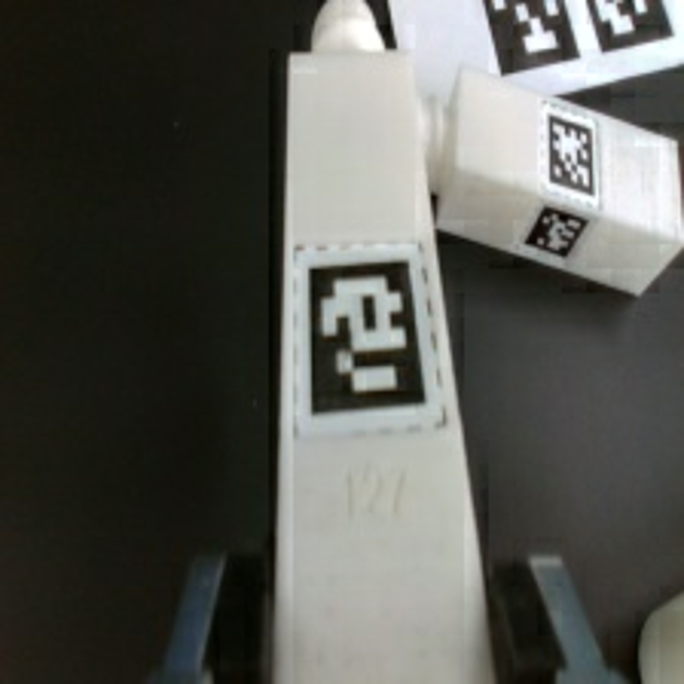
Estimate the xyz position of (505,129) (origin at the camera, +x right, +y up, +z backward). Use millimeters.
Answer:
(67, 50, -206)

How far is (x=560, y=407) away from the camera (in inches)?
8.38

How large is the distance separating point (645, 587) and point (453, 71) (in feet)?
0.521

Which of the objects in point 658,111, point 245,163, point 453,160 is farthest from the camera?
point 658,111

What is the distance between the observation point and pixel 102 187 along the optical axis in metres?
0.210

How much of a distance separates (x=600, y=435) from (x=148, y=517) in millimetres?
189

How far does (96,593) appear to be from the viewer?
0.578 ft

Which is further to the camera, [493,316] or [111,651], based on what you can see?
[493,316]

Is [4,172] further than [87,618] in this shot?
Yes

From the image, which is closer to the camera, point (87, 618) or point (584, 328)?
point (87, 618)

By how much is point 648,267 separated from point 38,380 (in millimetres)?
261

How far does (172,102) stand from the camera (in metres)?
0.223

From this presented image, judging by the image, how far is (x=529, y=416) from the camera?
8.28 inches

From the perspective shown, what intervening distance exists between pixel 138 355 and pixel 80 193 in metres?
0.050

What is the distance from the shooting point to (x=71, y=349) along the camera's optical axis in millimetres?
194

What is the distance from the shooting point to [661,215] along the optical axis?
0.683 feet

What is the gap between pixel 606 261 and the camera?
220 millimetres

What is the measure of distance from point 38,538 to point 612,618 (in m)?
0.222

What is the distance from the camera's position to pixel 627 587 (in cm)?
19.9

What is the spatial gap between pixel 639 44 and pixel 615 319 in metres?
0.102

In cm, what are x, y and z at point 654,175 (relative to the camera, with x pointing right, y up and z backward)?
(13.5, 4.0, -21.1)

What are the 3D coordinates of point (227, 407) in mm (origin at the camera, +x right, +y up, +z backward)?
(-49, -16, -197)

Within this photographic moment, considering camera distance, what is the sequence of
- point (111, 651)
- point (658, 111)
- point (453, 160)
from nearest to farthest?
point (111, 651)
point (453, 160)
point (658, 111)
